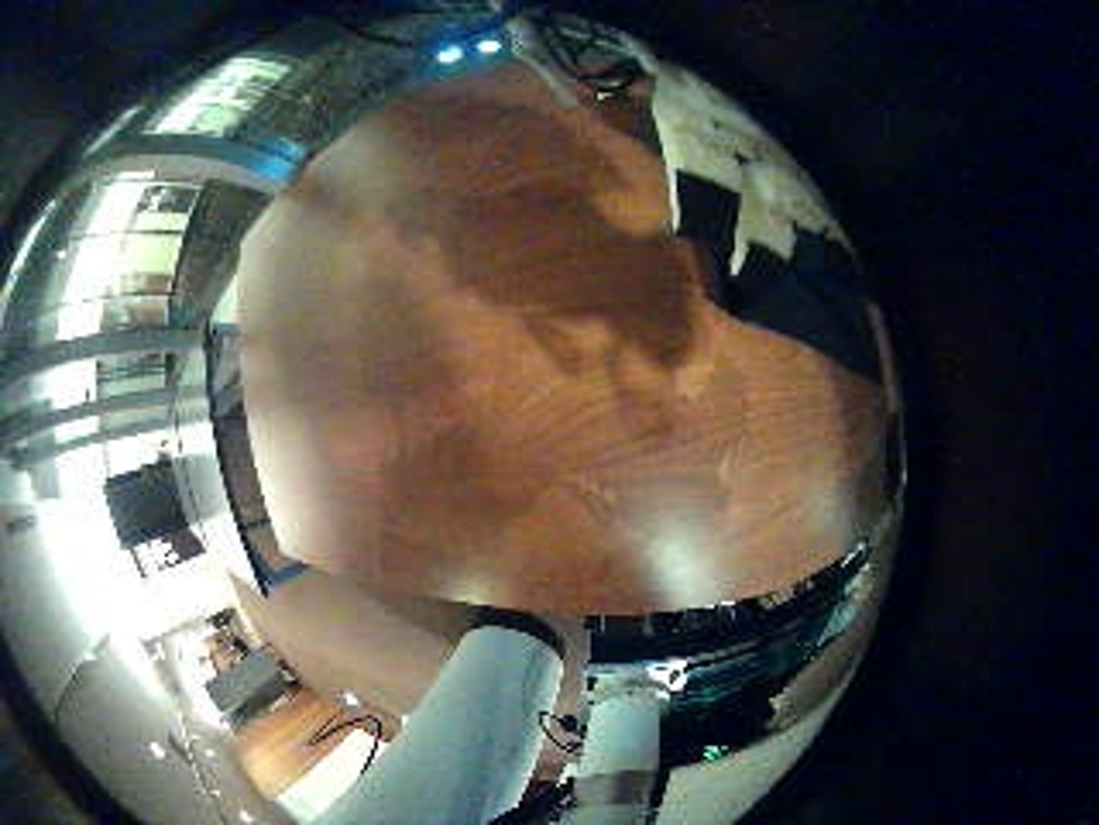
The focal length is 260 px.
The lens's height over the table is 17 centimetres.
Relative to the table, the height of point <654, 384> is 0 centimetres.
